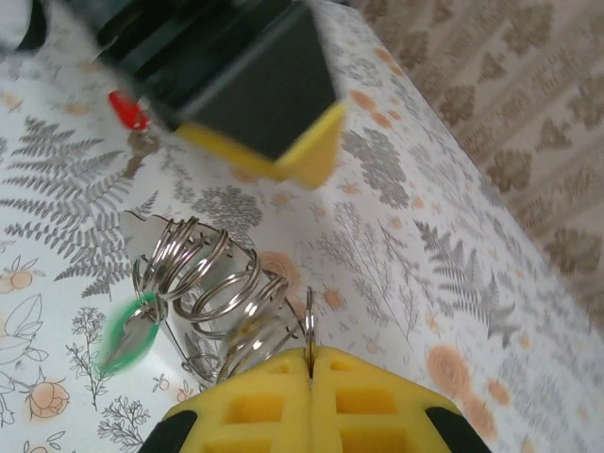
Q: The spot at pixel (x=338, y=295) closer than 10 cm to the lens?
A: No
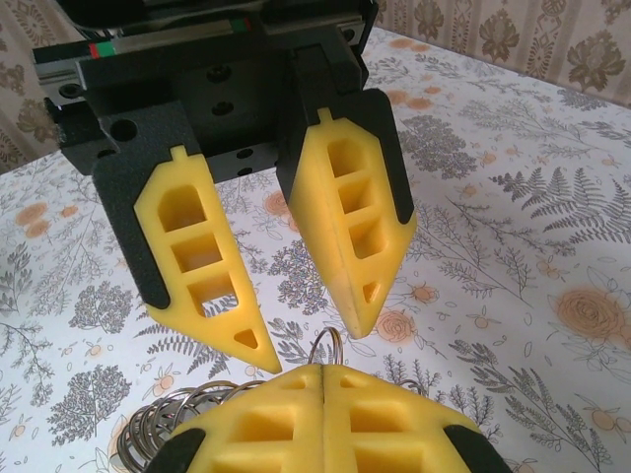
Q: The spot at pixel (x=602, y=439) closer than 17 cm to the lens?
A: No
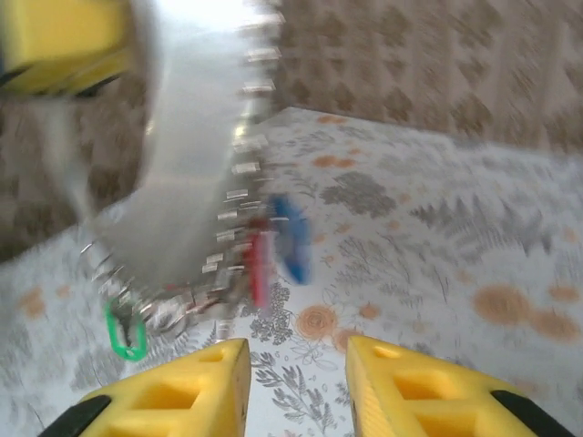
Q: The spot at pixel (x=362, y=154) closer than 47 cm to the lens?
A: No
